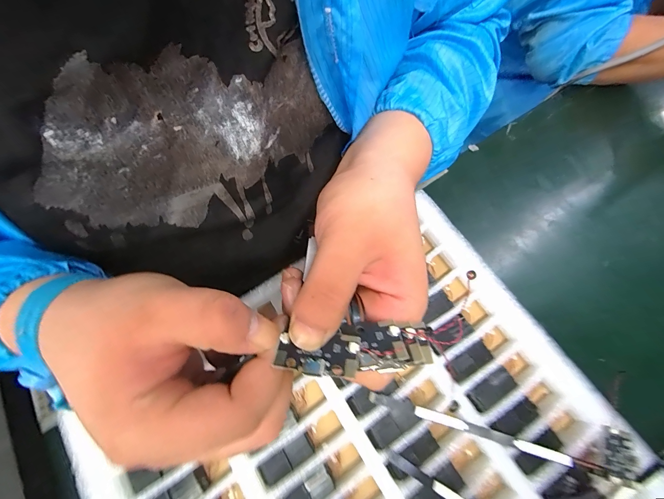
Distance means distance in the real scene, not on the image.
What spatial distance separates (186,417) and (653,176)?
2.021 ft

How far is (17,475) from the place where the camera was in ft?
0.821

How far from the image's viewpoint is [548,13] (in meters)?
0.417

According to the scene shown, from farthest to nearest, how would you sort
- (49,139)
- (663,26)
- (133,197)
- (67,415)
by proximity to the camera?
(663,26) → (67,415) → (133,197) → (49,139)

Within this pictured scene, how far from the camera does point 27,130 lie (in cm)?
14.2

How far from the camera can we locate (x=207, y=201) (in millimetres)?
209

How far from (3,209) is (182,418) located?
17.1 centimetres

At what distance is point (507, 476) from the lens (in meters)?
0.215

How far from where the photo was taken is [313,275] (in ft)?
0.439

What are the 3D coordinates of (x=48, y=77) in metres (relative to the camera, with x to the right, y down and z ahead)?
(-0.124, -0.075, 0.131)

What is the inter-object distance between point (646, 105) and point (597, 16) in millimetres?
180

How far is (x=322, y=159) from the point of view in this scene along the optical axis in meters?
0.234

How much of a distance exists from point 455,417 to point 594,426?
107mm

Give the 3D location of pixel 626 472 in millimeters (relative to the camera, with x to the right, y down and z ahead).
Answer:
(209, 159, 214)

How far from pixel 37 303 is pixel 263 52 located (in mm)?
172

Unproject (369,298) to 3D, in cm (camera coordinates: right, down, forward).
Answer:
(1.9, 2.5, 15.6)

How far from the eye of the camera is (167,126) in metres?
0.173

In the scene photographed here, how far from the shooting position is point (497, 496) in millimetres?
216

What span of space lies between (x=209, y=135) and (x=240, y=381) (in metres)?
0.145

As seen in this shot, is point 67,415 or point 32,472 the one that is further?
point 32,472

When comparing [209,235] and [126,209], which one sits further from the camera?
[209,235]

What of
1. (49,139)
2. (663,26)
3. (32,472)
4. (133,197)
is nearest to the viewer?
(49,139)
